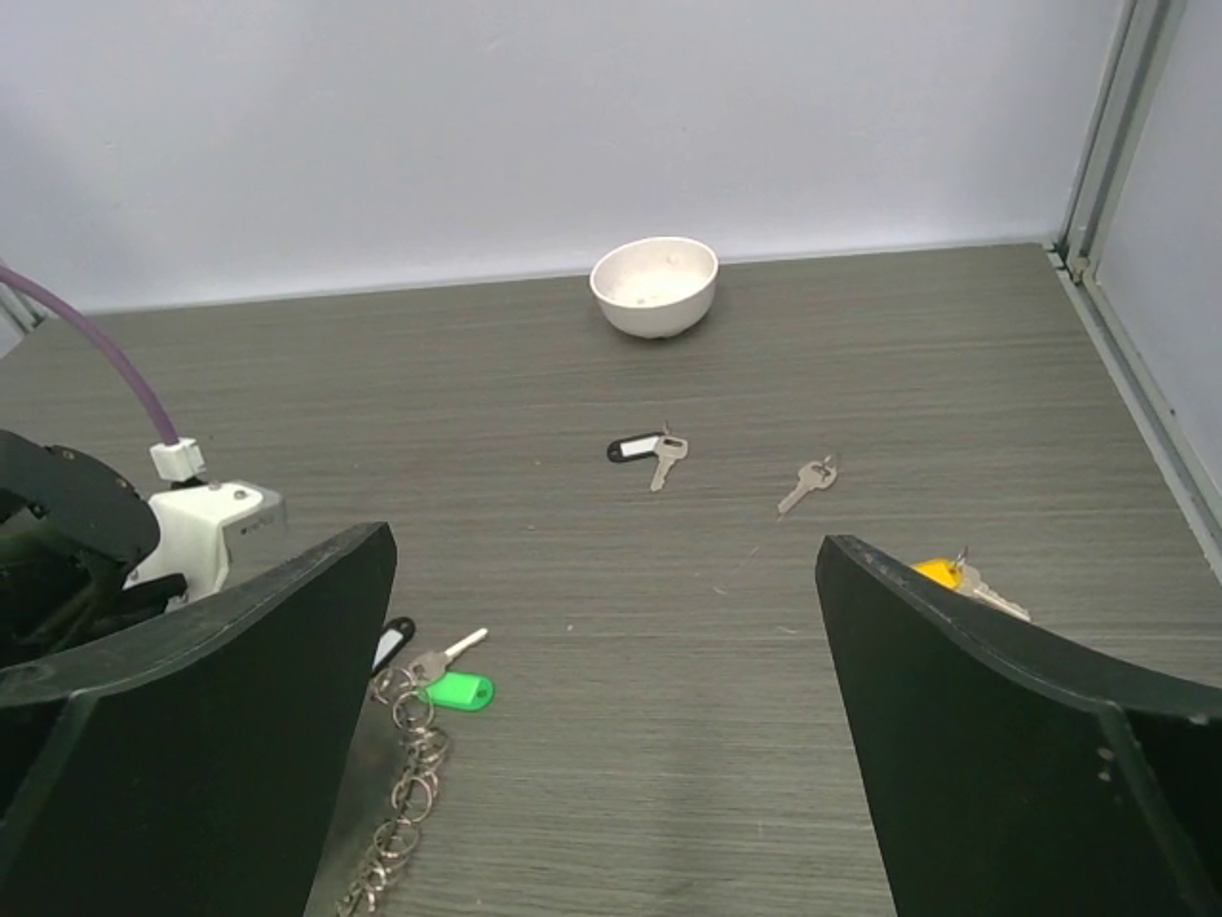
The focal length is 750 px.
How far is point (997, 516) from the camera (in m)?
0.47
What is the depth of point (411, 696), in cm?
44.5
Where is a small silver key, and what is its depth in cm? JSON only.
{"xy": [816, 476], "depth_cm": 51.4}
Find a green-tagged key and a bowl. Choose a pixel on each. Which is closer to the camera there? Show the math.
Green-tagged key: pixel (461, 692), depth ≈ 43.9 cm
Bowl: pixel (652, 285), depth ≈ 67.2 cm
Depths: 43.9 < 67.2
Answer: green-tagged key
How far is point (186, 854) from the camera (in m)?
0.08
